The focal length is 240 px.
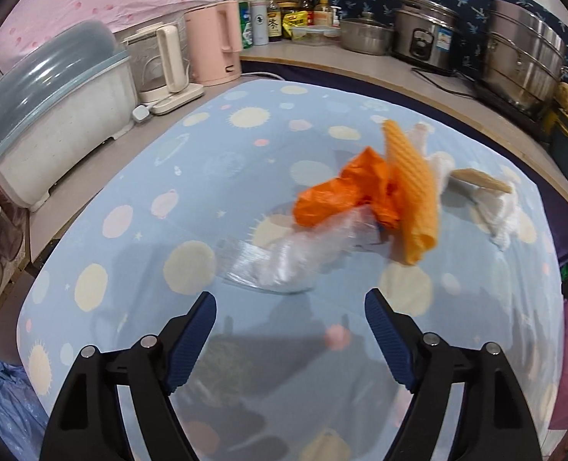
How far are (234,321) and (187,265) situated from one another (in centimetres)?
6.5

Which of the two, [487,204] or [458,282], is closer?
[458,282]

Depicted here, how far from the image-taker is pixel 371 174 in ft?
0.51

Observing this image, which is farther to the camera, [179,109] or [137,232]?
[179,109]

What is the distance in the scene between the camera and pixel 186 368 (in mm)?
73

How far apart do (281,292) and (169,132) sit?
31.4cm

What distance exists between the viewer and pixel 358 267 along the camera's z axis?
0.19m

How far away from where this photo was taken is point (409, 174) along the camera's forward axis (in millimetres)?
166

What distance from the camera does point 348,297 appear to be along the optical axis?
0.17 meters

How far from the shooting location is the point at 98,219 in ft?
0.74

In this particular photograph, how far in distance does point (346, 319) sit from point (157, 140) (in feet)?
1.18

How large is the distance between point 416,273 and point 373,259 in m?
0.04

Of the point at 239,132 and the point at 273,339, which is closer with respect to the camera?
the point at 273,339

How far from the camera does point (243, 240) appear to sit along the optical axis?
0.20 m

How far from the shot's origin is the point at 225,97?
39.2 centimetres

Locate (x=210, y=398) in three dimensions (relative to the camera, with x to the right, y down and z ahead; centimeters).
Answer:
(-5.2, 11.9, 13.0)

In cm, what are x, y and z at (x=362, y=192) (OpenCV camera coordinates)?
(5.8, -2.8, 16.8)

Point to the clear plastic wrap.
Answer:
(284, 261)
